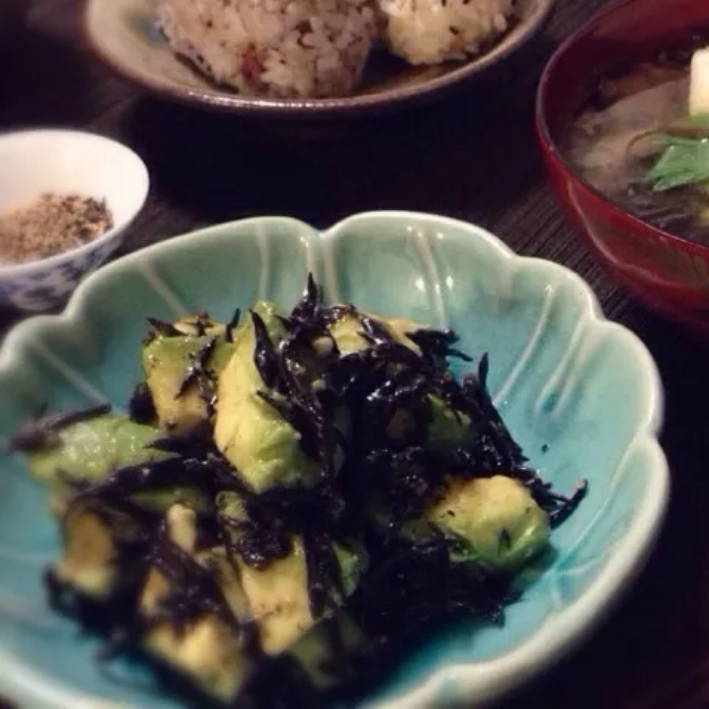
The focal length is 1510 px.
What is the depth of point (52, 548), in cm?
32.5
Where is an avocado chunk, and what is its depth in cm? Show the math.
Position in the image: (258, 418)
Endpoints: (240, 326), (271, 487)
Apparent size = √((271 − 240)² + (487 − 326)²) = 164 px
Physical size ≈ 3.4 cm
Distance from the camera = focal length × physical size / apparent size = 1510 × 3.4 / 164 = 31.3 cm
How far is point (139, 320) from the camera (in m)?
0.370
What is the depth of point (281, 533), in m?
0.311
